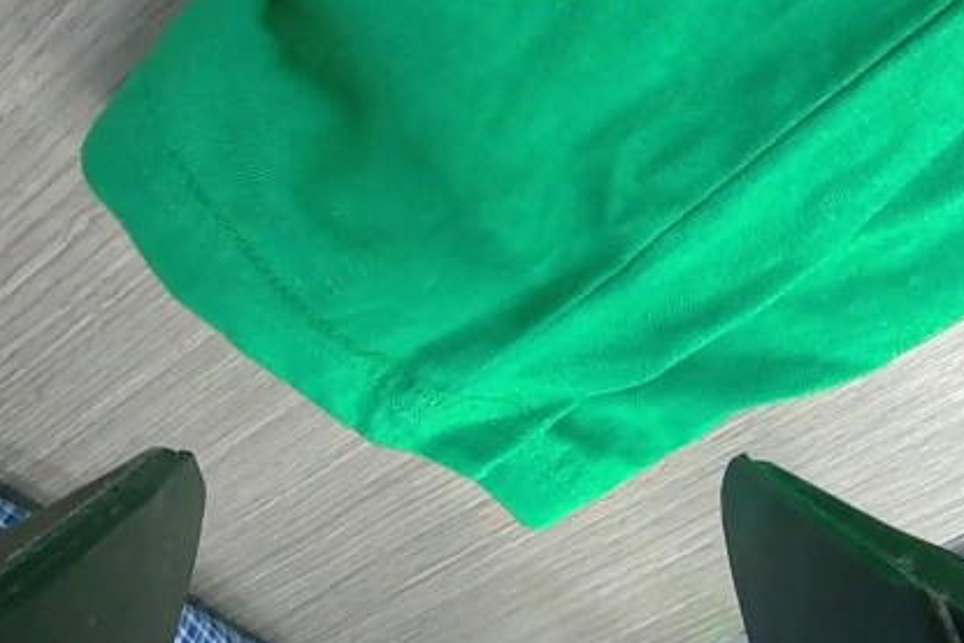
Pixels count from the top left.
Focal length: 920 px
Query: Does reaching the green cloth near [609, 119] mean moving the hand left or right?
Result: right
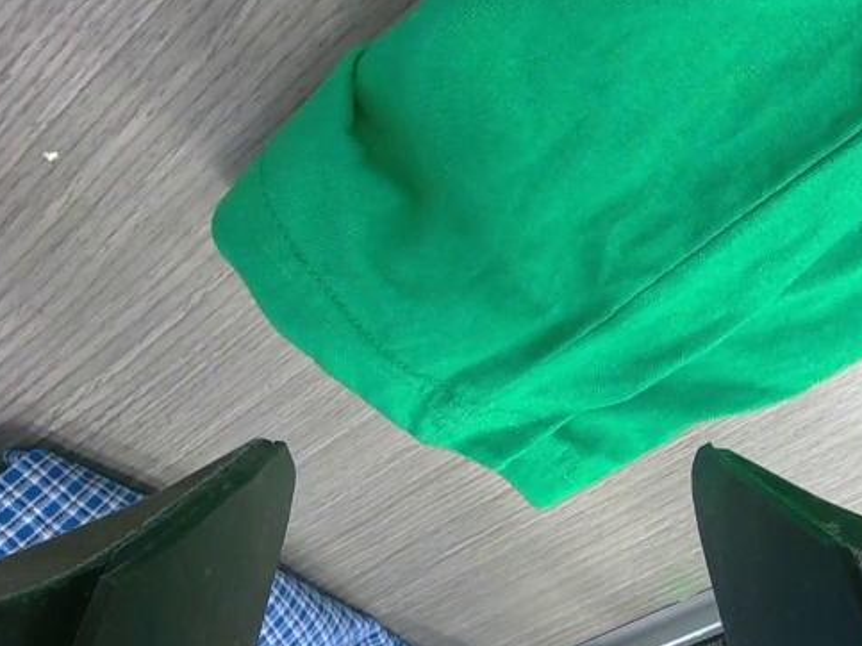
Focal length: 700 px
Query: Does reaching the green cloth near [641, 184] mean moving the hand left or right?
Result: right
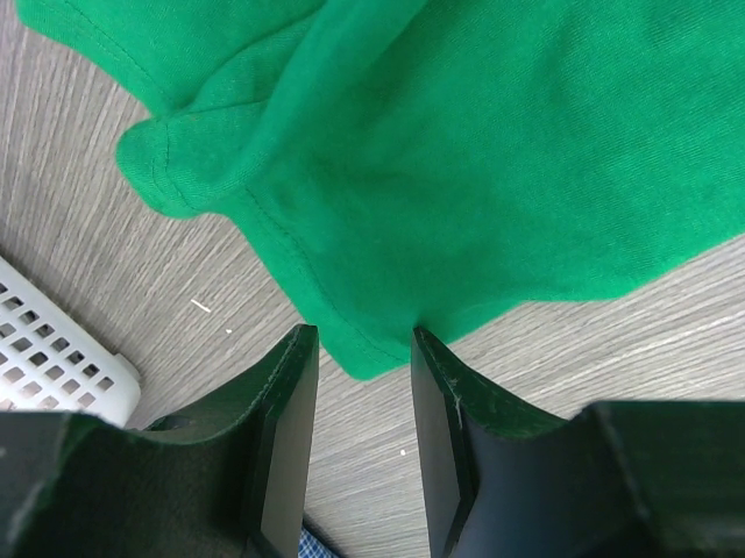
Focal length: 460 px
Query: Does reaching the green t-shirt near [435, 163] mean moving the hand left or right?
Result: right
